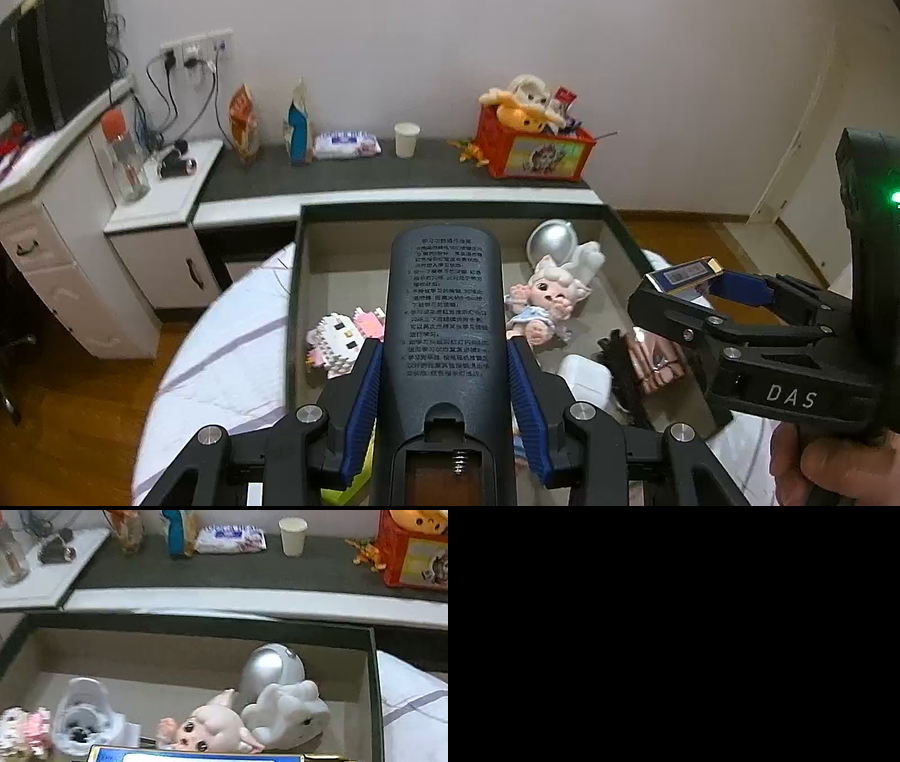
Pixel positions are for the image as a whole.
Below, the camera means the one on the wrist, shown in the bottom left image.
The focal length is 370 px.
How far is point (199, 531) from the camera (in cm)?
103.7
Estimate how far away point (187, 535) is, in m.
0.961
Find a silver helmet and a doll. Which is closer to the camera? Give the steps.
Silver helmet: pixel (273, 669), depth ≈ 22.6 cm
Doll: pixel (211, 731), depth ≈ 20.2 cm
Depths: 20.2 < 22.6
Answer: doll
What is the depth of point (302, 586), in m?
0.861
